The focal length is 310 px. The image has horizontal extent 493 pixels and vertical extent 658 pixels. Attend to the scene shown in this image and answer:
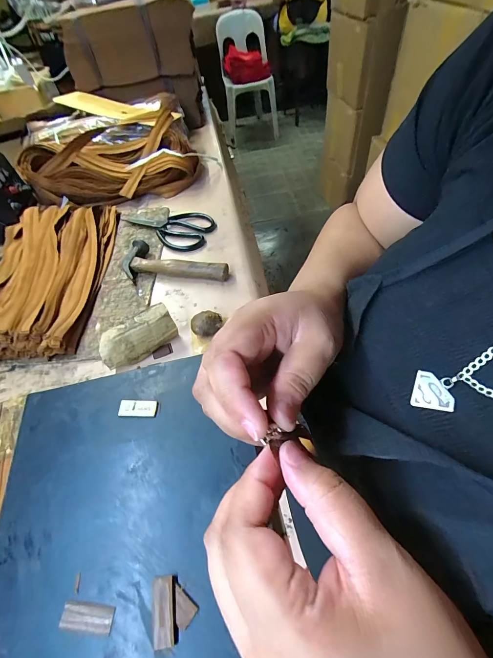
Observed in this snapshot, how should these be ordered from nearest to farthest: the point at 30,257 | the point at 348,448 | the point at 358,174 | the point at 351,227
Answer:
the point at 348,448 < the point at 351,227 < the point at 30,257 < the point at 358,174

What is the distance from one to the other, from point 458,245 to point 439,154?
0.283 ft

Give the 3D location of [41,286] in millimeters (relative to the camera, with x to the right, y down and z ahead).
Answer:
(-353, -72, 530)

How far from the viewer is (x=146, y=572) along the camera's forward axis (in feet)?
0.97

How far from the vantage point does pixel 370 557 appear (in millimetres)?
119

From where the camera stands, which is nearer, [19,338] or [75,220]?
[19,338]

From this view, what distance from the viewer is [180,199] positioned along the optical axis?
2.354 feet

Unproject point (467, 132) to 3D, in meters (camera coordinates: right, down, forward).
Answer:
(0.133, -0.117, 0.188)

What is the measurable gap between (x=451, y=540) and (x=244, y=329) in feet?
0.45

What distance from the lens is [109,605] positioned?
28.3 centimetres

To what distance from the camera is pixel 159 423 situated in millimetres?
385

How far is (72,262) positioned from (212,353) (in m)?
0.53

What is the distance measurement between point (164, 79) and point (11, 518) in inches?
39.27

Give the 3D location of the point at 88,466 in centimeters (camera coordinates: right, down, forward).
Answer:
(-18.6, 16.1, 35.9)

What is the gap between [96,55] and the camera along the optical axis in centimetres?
78.8

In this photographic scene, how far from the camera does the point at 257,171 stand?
2.50m

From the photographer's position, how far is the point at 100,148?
0.74 metres

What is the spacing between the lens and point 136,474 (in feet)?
1.15

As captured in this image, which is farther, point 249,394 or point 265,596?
point 249,394

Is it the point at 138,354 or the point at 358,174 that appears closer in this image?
the point at 138,354

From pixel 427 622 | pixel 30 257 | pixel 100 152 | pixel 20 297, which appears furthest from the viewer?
pixel 100 152

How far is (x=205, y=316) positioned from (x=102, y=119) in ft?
2.03

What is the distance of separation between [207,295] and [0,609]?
442 millimetres
